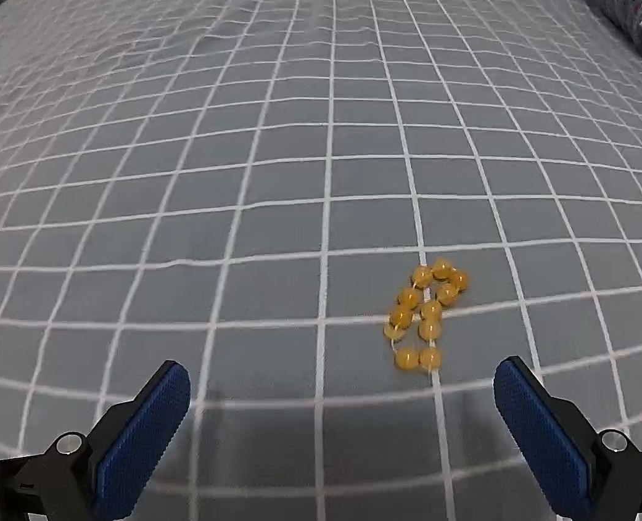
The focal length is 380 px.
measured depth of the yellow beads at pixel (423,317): 16.3 cm
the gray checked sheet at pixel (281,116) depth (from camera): 25.9 cm
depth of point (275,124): 25.4 cm
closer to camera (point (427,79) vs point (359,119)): point (359,119)
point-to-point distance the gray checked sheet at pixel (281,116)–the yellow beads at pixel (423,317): 17.7 cm
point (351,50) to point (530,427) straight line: 35.1 cm
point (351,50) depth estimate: 32.8 cm
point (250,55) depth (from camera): 32.4 cm
